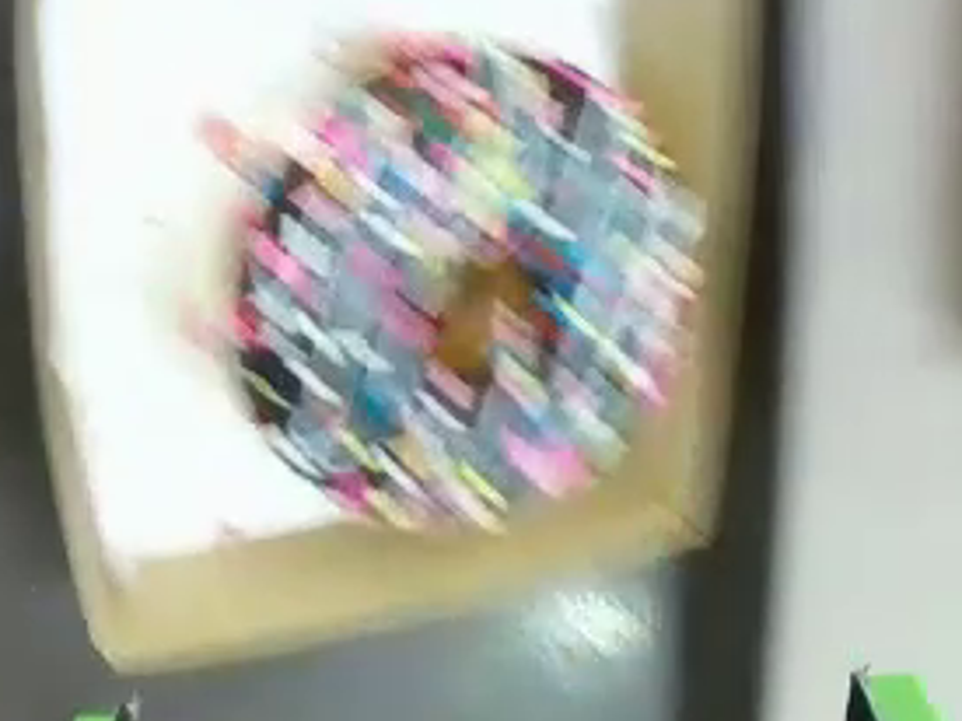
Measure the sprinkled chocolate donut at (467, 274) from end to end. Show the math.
Actual size ≈ 8.9 cm
Opposite edges: (401, 521), (525, 58)
Size in pixels = √((525 - 401)² + (521 - 58)²) = 479 px
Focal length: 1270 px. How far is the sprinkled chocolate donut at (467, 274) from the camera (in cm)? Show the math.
Depth = focal length · actual size / size in pixels = 1270 · 8.9 / 479 = 23.6 cm
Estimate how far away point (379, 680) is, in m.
0.30
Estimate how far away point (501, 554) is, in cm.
25.9
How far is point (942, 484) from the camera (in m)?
0.36
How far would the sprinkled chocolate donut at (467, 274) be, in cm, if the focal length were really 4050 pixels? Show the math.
Depth = focal length · actual size / size in pixels = 4050 · 8.9 / 479 = 75.3 cm
